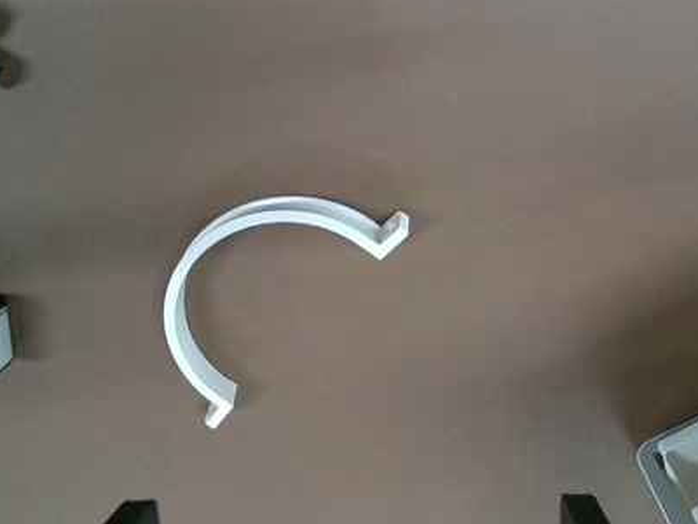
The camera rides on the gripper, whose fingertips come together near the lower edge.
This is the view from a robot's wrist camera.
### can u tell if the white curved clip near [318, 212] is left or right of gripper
left

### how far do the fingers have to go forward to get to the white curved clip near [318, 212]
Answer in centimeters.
24.7 cm

